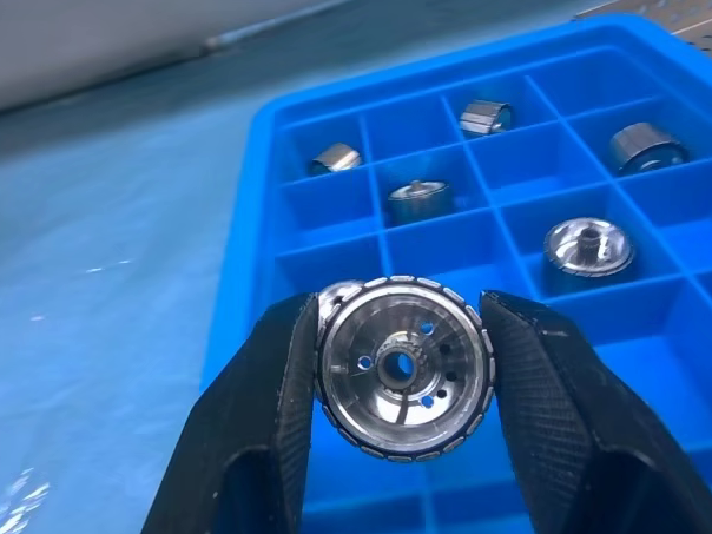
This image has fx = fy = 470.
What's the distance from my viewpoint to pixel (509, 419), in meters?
I'd estimate 0.09 meters.
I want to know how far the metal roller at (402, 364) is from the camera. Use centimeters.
The camera is 10 centimeters from the metal roller at (402, 364).
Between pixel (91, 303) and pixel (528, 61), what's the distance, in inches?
Best guess: 13 inches.
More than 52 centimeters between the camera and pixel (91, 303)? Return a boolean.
False
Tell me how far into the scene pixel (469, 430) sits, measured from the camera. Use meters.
It's 0.09 meters away.
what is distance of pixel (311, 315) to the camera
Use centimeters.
About 10 centimeters from the camera.
